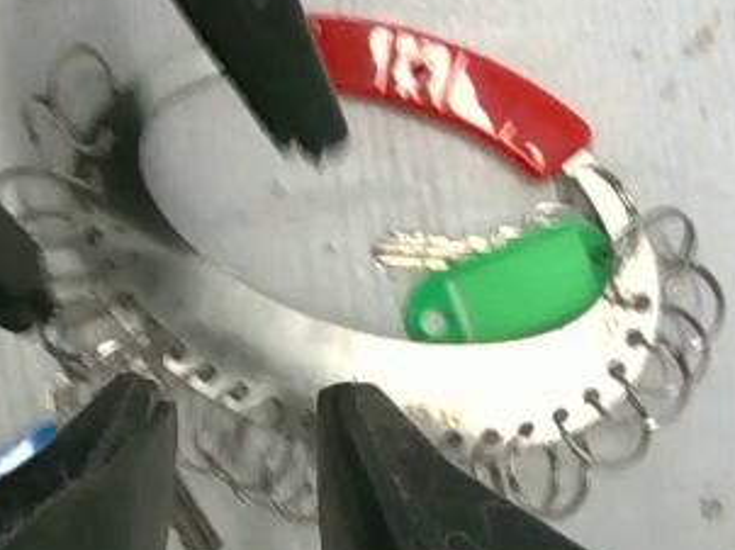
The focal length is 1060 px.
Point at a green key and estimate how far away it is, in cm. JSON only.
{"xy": [517, 290], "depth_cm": 23.9}
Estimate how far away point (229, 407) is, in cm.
23.9
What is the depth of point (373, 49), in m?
0.240
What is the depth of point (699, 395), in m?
0.240
